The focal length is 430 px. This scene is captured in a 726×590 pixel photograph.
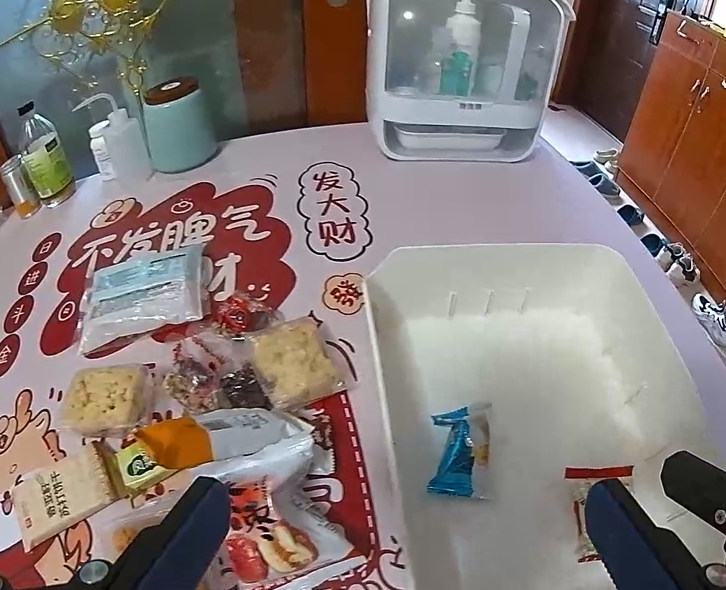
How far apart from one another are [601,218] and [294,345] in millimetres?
458

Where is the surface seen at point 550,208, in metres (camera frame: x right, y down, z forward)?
(0.254, -0.127, 0.547)

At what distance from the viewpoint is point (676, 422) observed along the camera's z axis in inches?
10.44

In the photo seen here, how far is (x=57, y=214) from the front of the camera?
0.59 meters

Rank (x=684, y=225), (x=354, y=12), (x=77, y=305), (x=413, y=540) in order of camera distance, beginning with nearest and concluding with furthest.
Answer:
(x=413, y=540)
(x=77, y=305)
(x=354, y=12)
(x=684, y=225)

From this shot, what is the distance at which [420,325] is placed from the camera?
39.9cm

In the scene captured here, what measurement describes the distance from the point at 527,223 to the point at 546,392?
253 millimetres

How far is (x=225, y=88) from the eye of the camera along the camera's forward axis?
2.228 ft

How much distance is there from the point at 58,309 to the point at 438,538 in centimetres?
49.3

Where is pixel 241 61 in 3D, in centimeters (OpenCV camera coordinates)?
(-21.6, -41.1, 64.8)

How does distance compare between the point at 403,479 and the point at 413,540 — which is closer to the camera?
the point at 413,540

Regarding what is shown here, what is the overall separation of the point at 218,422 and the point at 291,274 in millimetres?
217

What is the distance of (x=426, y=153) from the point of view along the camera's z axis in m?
0.61

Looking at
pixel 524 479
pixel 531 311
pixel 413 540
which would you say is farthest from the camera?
pixel 531 311

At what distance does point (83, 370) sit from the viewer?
1.121ft

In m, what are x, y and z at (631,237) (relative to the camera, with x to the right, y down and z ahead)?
(0.367, -0.093, 0.511)

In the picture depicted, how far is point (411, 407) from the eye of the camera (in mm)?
340

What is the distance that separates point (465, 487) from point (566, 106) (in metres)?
3.33

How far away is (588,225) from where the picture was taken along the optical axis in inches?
20.62

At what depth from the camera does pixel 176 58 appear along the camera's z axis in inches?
23.85

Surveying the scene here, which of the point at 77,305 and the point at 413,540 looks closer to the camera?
the point at 413,540

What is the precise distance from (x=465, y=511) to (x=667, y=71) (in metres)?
2.16

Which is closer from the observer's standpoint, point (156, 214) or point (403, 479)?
point (403, 479)
